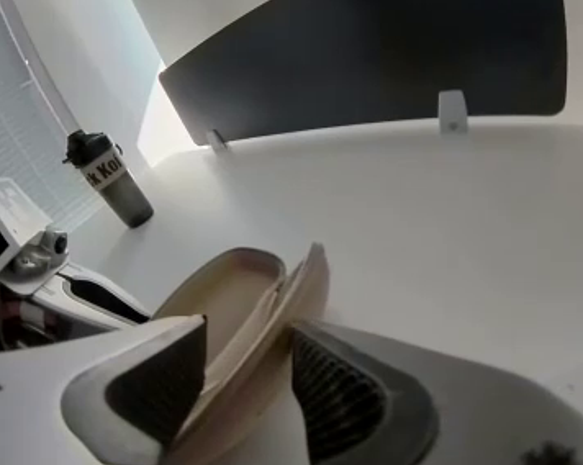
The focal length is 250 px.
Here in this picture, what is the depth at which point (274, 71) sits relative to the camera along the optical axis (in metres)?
0.376

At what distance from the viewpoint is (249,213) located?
33.4 cm

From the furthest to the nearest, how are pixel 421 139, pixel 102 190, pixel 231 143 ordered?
pixel 231 143 > pixel 102 190 > pixel 421 139

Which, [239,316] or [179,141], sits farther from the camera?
[179,141]

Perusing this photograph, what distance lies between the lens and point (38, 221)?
0.145 m

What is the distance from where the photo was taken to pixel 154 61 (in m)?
0.667

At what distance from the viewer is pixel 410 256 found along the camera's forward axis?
0.208 meters

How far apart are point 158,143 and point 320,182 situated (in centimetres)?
72.5

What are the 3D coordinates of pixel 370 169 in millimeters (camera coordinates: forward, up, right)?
(317, 81, 106)

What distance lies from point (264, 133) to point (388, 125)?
0.826 feet

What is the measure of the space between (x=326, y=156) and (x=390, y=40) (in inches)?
7.64

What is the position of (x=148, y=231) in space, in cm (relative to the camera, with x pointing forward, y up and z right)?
(39.6, -0.4, -25.4)

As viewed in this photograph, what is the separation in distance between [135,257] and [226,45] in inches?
16.39

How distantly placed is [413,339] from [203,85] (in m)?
0.574

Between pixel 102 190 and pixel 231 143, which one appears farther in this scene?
pixel 231 143

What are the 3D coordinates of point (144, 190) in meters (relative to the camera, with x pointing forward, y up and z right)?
(0.582, 0.105, -0.391)

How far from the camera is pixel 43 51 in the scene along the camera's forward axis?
1.265 feet

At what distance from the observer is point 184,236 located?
345 millimetres

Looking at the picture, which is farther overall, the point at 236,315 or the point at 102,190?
the point at 102,190

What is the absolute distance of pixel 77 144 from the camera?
0.302 meters

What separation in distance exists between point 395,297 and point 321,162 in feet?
0.806

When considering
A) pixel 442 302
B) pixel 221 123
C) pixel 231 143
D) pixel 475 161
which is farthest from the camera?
pixel 231 143

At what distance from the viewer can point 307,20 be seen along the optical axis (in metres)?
0.288
